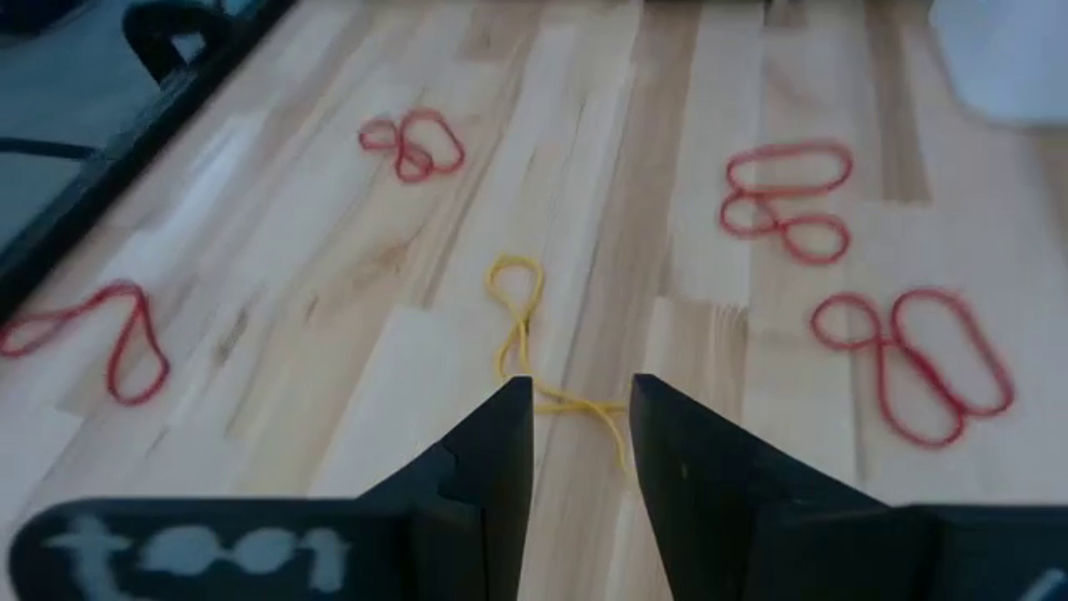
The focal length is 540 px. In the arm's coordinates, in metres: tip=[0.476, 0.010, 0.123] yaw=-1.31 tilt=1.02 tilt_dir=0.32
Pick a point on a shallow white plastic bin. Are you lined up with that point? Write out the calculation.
Shallow white plastic bin: at (1003, 35)
Spot straight below the gripper: (596, 555)
Gap right in the image ≈ 0.226 m
Gap up in the image ≈ 0.230 m
Image right, in the arm's axes = (cos(yaw), sin(yaw)) = (cos(-1.31), sin(-1.31)) = (0.258, -0.966)
Image up, in the arm's axes = (-sin(yaw), cos(yaw)) = (0.966, 0.258)
Move = gap right × image right + gap up × image up = 0.226 × (0.258, -0.966) + 0.230 × (0.966, 0.258) = (0.280, -0.159) m
Goal = tip + move = (0.476, 0.010) + (0.280, -0.159) = (0.756, -0.149) m
Length of the move = √(0.280² + (-0.159)²) = 0.322 m
Lined up (within 0.02 m)? 0.322 ≥ 0.02, so no
